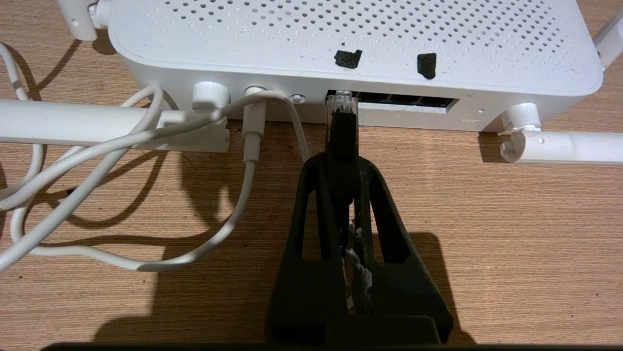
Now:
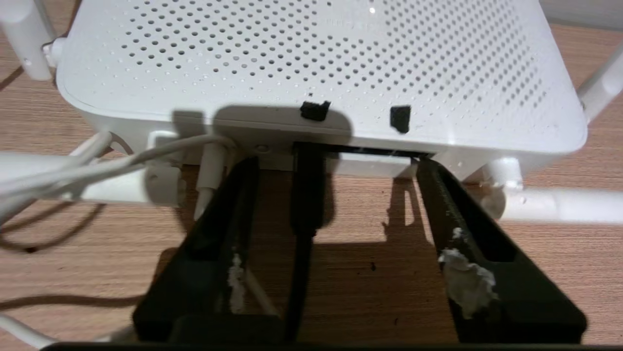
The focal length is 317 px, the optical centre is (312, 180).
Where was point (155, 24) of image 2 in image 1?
out of view
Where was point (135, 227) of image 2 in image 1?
[165, 174]
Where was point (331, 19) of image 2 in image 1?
out of view
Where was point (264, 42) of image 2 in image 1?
out of view
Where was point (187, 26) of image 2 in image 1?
out of view
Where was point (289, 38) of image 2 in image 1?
out of view
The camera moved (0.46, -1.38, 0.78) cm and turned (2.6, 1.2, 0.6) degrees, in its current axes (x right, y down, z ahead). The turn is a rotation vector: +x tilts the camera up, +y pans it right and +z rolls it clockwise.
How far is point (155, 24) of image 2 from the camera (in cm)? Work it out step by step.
Same point in image 1: out of view, so can't triangulate
Estimated depth ≈ 10.7 cm
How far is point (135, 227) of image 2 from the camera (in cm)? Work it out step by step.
Same point in image 1: (165, 174)
Lens distortion: small
With the camera's turn undone = (165, 174) rotated by (-2.6, -1.2, -0.6) degrees = (157, 190)
Shift in y = 190 - 227 = -37 px
Pixels from centre = 190 - 180 = 10 px
Depth = (focal length · move down - pixels from centre · move ahead) / shift = (317 · (-1.38) - 10 · 0.78) / (-37) = (-437.46 - 7.8) / (-37) = -445.26 / (-37) = 12.0 cm
